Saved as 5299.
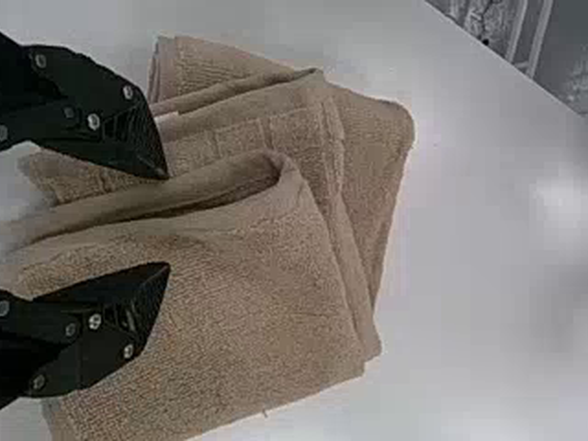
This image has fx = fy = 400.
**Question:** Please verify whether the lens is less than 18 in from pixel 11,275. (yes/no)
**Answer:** Yes

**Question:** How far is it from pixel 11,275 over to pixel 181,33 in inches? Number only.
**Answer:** 6.2

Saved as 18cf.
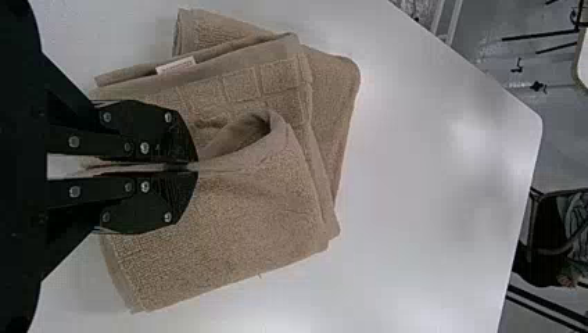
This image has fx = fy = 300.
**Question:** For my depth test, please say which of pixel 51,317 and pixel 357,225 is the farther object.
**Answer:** pixel 357,225

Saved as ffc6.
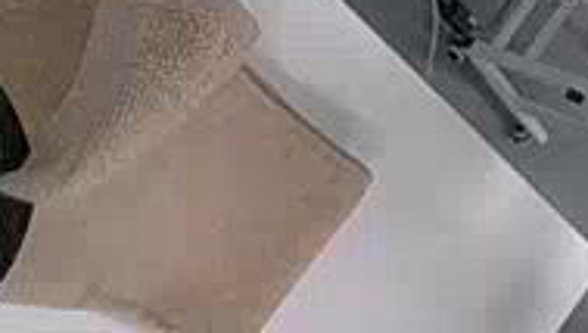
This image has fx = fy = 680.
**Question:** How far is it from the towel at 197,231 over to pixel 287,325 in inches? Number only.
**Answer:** 5.9

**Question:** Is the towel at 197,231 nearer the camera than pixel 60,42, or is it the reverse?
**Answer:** pixel 60,42

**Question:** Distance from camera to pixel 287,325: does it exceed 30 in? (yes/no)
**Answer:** No

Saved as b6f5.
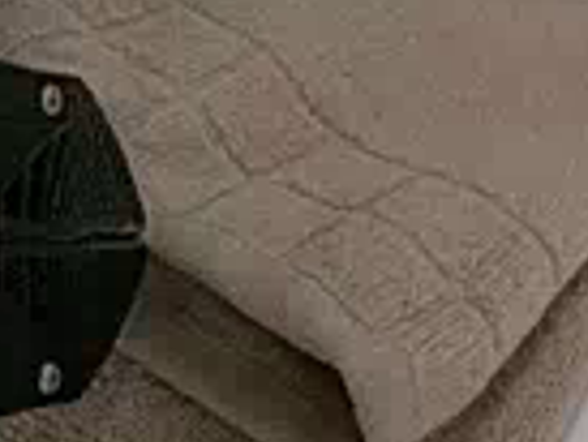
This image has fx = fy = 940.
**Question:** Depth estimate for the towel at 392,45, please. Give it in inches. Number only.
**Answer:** 11.2

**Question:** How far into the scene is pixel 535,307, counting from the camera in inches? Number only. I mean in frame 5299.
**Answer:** 17.3

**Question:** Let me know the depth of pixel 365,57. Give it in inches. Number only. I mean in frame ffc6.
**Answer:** 19.0

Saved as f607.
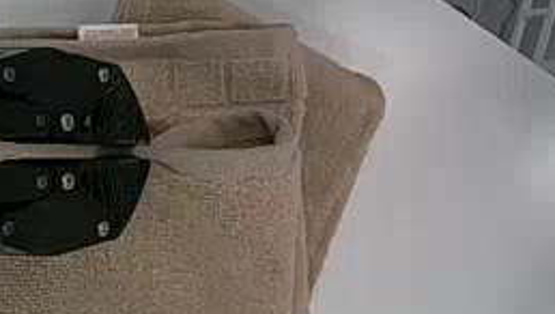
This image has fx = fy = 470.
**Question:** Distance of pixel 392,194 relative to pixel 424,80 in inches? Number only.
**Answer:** 3.7

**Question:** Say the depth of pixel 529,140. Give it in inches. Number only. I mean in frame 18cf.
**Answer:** 23.9

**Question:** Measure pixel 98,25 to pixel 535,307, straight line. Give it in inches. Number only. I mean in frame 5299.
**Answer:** 19.0

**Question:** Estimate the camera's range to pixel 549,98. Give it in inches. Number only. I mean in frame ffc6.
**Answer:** 77.9

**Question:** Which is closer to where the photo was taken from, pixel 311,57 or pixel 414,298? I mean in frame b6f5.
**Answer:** pixel 414,298

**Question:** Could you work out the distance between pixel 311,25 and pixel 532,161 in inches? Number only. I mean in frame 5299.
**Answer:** 11.1

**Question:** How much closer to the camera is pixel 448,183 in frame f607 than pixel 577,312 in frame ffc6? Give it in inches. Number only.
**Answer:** 93.9

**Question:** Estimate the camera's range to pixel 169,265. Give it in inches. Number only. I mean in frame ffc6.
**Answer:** 17.4

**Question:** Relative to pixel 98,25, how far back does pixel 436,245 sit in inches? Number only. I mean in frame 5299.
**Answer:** 5.5

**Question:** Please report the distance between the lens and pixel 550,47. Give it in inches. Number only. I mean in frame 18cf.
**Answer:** 94.7

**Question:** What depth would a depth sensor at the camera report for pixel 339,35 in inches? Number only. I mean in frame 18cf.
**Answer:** 12.8

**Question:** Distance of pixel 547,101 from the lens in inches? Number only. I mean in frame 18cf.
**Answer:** 101.5

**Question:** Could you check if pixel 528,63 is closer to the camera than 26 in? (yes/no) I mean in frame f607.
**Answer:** Yes

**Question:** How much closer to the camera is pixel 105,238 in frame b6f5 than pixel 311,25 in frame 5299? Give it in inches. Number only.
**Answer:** 3.7

